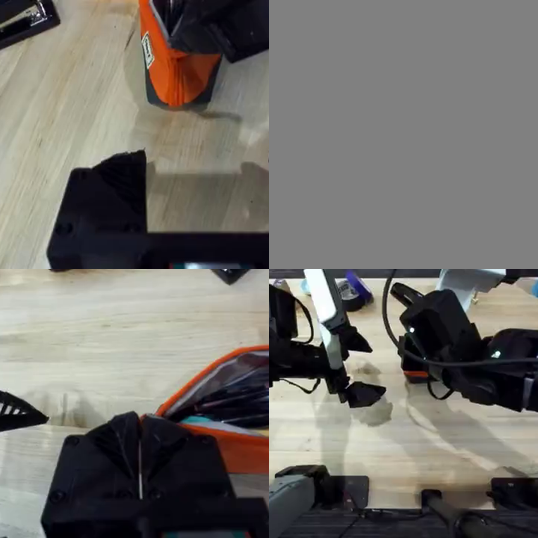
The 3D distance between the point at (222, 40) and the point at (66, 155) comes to 10 inches.
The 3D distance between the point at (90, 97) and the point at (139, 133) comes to 3 inches.
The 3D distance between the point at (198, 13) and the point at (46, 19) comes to 12 inches.
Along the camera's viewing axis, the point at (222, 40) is 6 inches out.
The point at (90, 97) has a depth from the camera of 14 inches.
